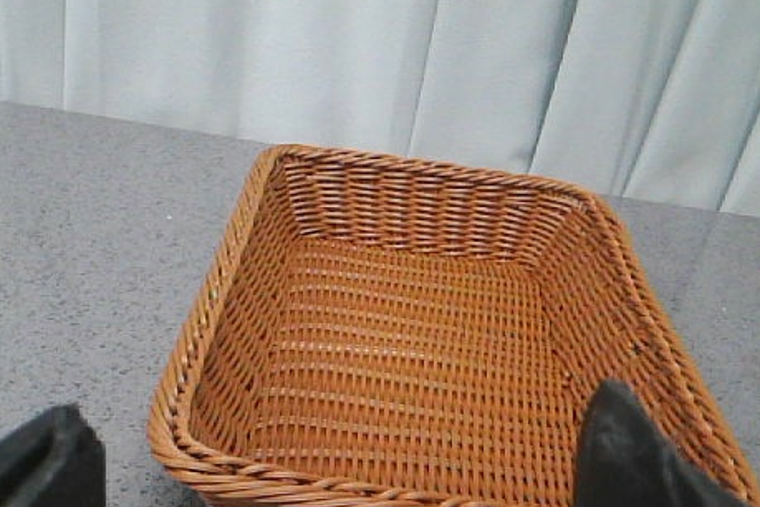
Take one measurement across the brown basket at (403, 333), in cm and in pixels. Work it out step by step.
True span: about 24.2 cm
Edge pixels: (180, 339), (707, 393)
Apparent span = sqrt((707 - 180)^2 + (393 - 339)^2) = 530 px
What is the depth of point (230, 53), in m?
0.72
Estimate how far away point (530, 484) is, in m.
0.39
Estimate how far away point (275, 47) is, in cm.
71.7
